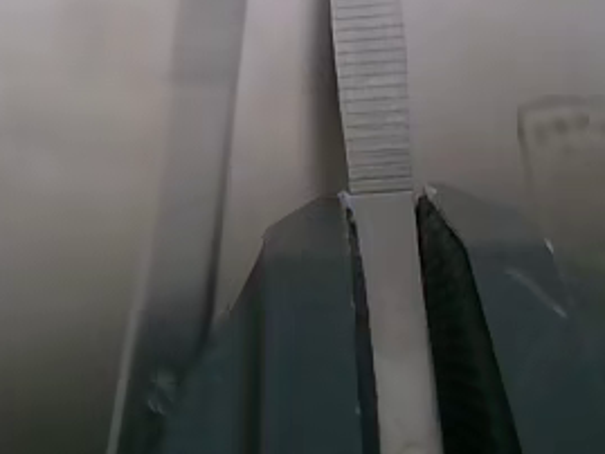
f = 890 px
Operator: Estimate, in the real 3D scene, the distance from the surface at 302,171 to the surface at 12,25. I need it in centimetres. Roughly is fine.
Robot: Estimated: 4 centimetres.
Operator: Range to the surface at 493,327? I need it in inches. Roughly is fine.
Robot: About 3 inches from the camera.
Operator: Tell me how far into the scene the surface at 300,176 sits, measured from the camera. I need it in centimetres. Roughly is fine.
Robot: 11 centimetres, roughly.
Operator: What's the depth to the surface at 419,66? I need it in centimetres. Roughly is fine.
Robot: About 11 centimetres from the camera.
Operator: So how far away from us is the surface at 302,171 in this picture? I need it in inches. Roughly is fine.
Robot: Close to 4 inches.
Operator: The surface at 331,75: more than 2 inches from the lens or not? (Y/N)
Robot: Y
